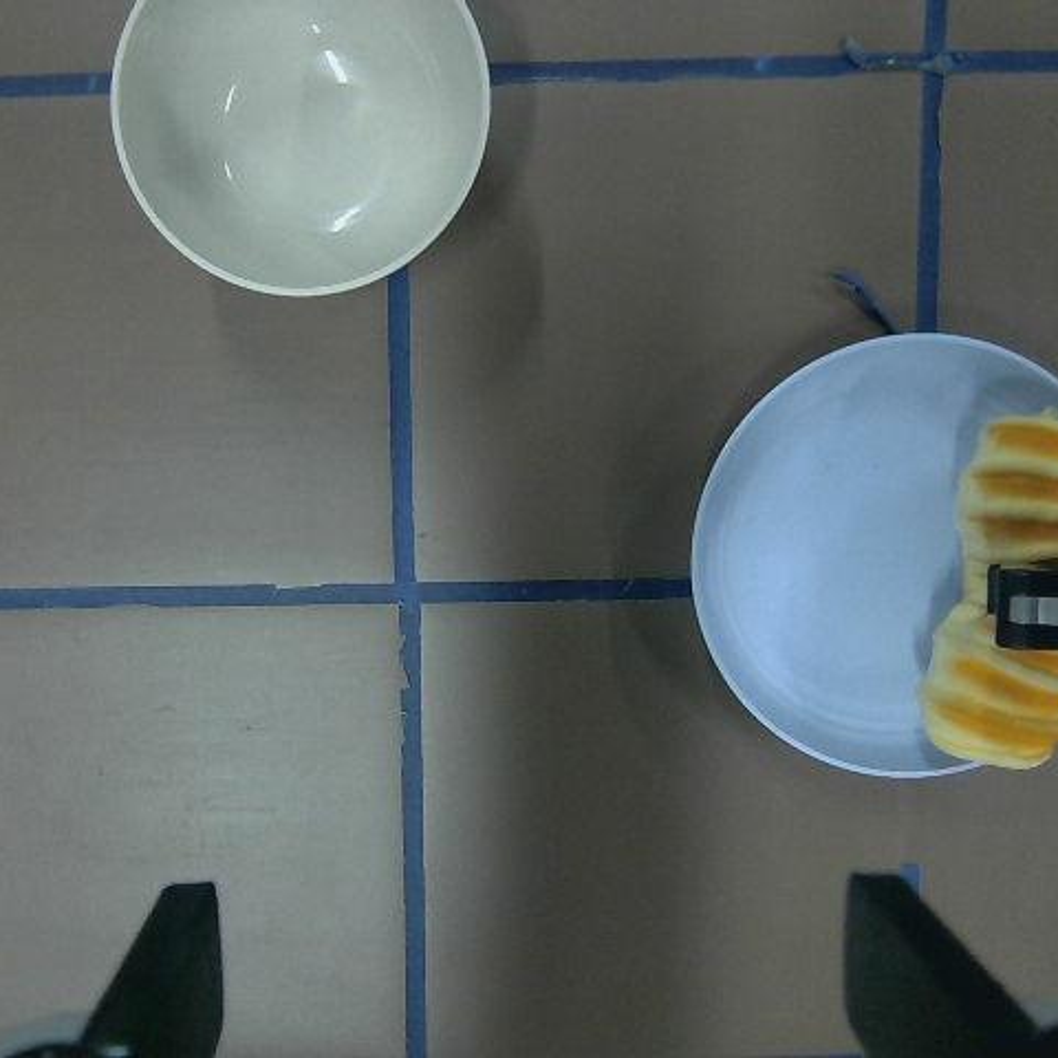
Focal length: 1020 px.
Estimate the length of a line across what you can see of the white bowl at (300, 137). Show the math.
True size ≈ 14.6 cm
Opposite edges: (117, 147), (483, 147)
Apparent size = 483 − 117 = 366 px
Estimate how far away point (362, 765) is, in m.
0.499
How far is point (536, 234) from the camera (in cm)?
47.7
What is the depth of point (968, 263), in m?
0.475
